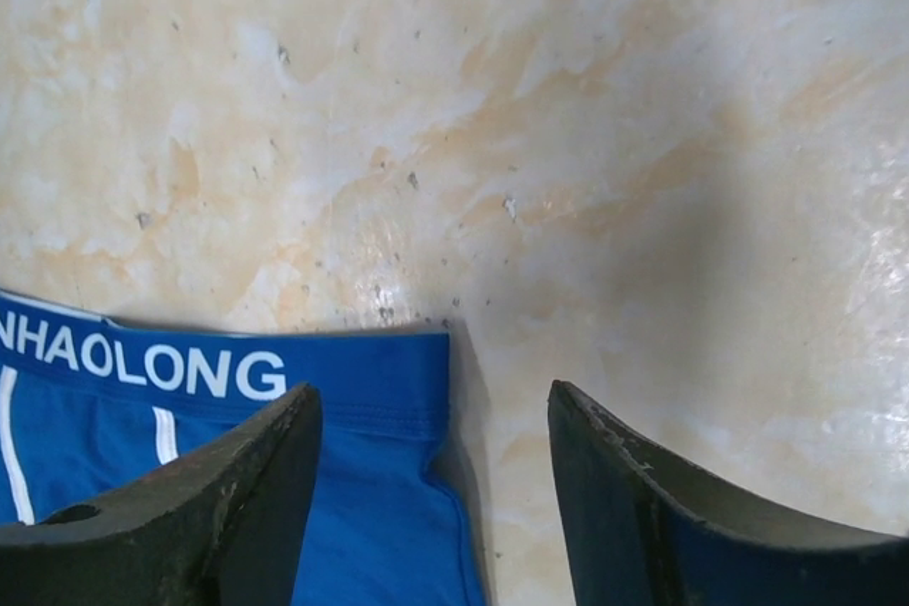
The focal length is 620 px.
Measured at the fingertips, my distance to the blue underwear at (x=26, y=401) is 21.5 cm.
